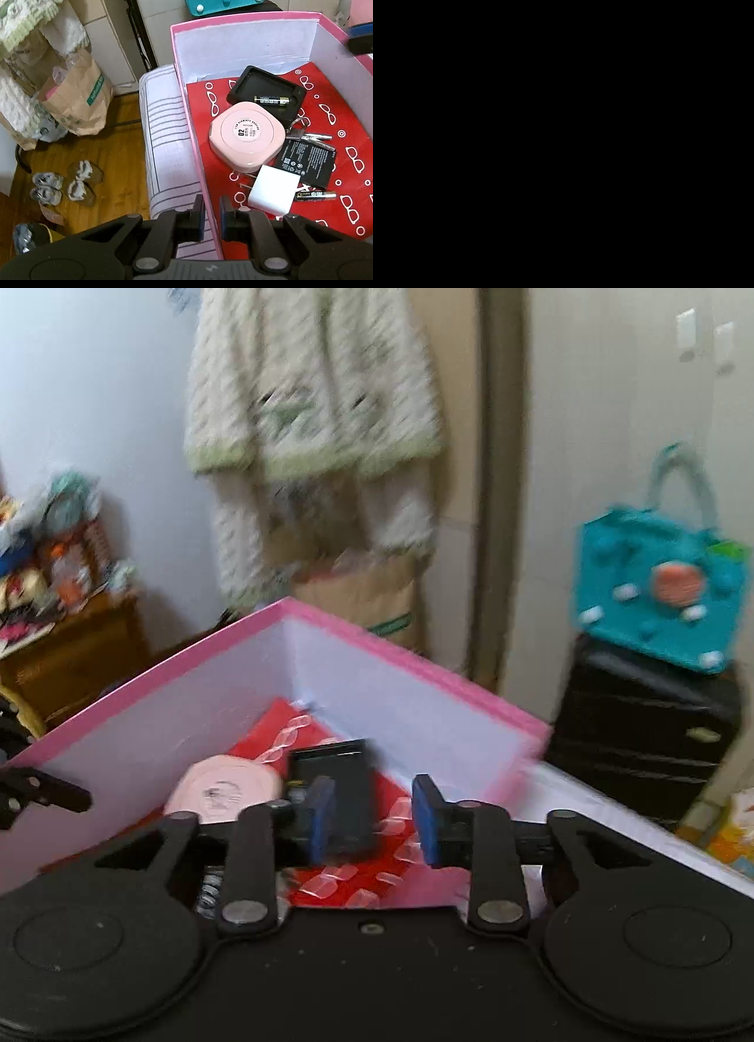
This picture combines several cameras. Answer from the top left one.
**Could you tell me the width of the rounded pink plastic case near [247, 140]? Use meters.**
Approximately 0.074 meters.

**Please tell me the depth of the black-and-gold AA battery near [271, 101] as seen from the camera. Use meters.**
0.253 meters or so.

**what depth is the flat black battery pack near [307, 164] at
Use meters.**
0.216 meters, roughly.

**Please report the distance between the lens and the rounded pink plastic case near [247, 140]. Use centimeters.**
Its depth is about 22.4 centimeters.

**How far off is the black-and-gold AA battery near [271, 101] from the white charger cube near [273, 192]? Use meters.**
About 0.114 meters apart.

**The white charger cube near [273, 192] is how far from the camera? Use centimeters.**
19.7 centimeters from the camera.

